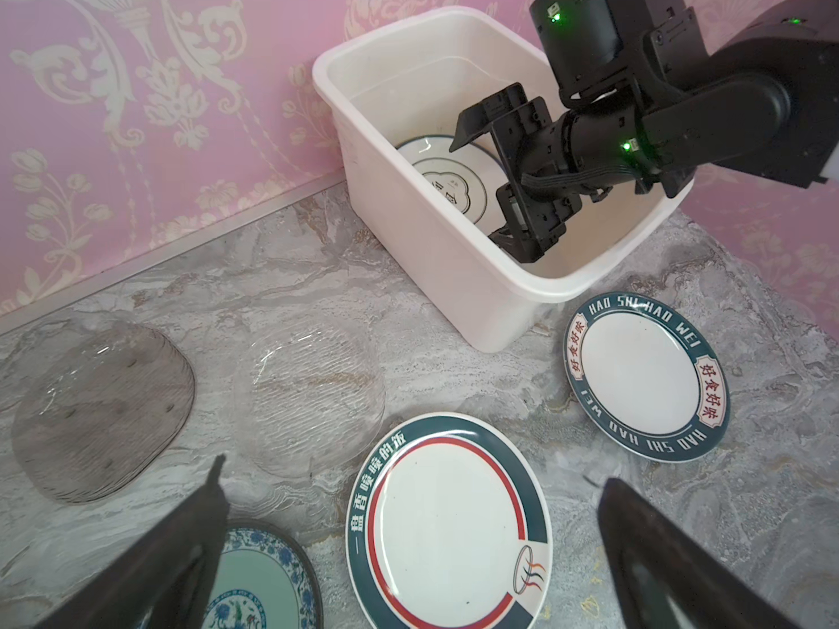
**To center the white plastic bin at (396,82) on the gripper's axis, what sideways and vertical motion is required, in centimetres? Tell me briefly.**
Shift 1.3 cm to the left and 8.1 cm up.

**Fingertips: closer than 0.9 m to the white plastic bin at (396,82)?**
yes

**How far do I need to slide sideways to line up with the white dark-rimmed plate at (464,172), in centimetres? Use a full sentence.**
The left-right offset of the white dark-rimmed plate at (464,172) with respect to the end effector is 7.1 cm to the right.

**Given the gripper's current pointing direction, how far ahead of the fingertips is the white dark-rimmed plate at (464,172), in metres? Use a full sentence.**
The axial distance from the jaws to the white dark-rimmed plate at (464,172) is 0.426 m.

